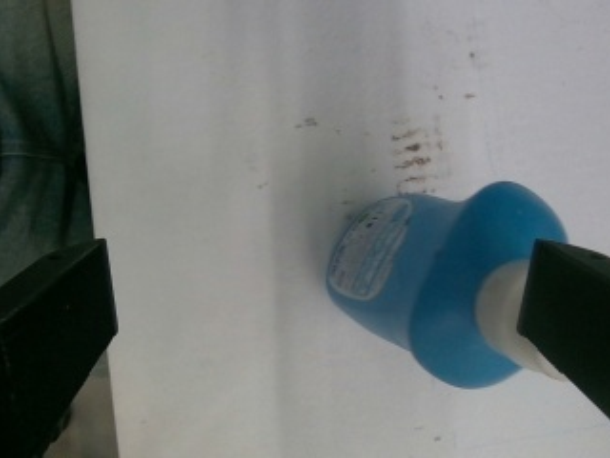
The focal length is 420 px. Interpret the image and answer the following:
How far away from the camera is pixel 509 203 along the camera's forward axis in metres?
0.17

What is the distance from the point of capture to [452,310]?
0.15 m

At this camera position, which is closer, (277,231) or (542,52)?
(277,231)

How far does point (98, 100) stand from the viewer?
28.3cm

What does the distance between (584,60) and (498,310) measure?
12.40 inches

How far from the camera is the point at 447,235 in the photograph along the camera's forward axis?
0.16 meters

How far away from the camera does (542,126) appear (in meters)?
0.34

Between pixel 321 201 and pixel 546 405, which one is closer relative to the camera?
pixel 321 201

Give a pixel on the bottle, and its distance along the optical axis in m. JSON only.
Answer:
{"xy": [429, 287], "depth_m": 0.158}

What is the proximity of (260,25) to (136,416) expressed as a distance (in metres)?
0.30

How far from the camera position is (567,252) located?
0.09 metres

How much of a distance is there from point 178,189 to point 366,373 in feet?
0.64

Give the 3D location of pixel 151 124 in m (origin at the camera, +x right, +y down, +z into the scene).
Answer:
(-0.110, -0.074, 0.289)

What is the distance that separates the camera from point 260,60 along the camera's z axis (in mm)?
301

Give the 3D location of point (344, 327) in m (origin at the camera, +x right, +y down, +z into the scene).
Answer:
(0.028, 0.073, 0.312)

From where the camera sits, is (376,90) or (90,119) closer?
(90,119)

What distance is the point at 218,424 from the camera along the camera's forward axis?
298 mm

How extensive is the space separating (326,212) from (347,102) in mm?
84
